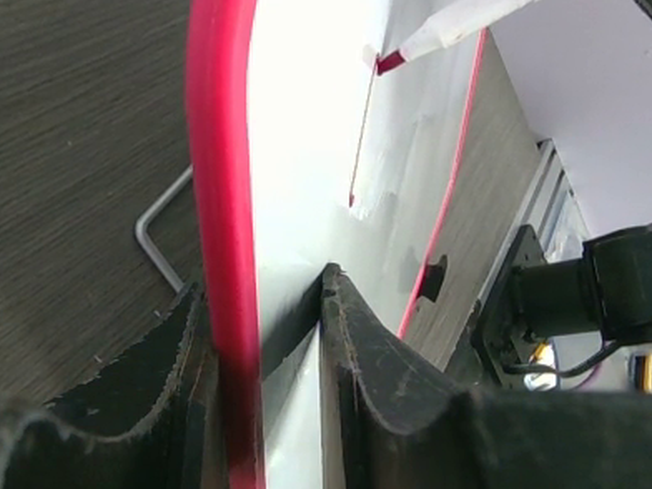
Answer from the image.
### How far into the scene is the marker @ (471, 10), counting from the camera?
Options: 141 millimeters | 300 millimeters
141 millimeters

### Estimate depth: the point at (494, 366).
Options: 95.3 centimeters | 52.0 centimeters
52.0 centimeters

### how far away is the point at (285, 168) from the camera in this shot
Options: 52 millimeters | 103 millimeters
103 millimeters

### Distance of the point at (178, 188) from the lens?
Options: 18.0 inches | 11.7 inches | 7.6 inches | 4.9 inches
11.7 inches

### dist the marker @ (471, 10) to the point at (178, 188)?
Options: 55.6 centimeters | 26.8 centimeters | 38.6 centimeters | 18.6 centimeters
18.6 centimeters

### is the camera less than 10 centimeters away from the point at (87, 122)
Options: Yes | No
No

